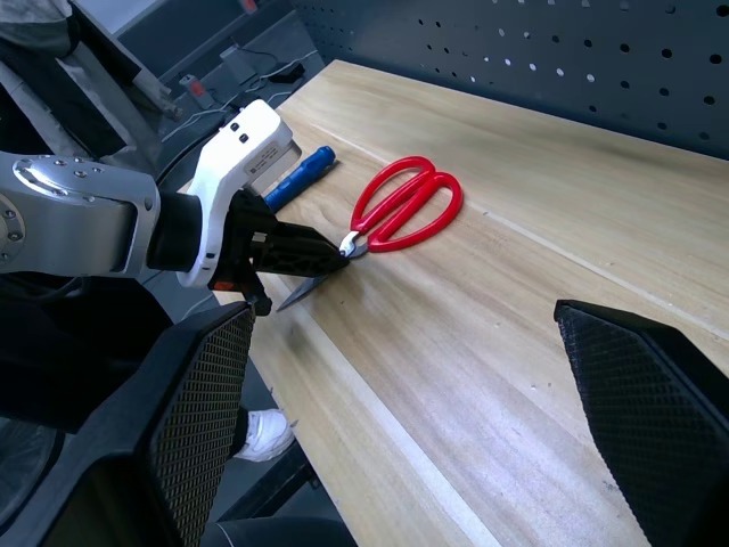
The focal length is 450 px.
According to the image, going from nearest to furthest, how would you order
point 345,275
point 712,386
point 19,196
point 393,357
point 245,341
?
point 712,386 → point 245,341 → point 19,196 → point 393,357 → point 345,275

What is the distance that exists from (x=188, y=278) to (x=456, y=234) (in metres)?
0.182

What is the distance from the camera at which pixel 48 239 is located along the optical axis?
22.1cm

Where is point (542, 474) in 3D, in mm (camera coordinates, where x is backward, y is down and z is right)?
(-207, 94, 85)

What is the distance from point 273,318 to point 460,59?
0.272 meters

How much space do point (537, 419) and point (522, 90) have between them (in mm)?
257

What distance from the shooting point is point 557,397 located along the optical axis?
224mm

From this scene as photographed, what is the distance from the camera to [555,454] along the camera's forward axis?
0.689 ft

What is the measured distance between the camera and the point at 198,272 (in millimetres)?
269

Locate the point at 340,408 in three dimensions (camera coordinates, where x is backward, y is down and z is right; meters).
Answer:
(-0.273, 0.083, -0.013)

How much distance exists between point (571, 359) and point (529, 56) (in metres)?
0.291

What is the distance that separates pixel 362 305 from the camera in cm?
31.4

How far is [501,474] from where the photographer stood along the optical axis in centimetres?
21.5

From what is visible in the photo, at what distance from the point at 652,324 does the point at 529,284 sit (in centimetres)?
20.0

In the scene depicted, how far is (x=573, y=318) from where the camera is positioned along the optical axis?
0.096m

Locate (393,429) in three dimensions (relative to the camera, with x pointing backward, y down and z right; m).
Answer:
(-0.251, 0.088, 0.018)

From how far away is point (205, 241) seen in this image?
10.27 inches

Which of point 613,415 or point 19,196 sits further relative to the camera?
point 19,196

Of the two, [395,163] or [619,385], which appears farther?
[395,163]

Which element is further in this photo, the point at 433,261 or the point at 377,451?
the point at 433,261

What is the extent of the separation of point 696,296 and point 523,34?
0.206 meters

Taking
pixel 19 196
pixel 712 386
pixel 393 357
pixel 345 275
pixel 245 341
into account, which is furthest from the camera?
pixel 345 275

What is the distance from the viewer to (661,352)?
6.8 centimetres
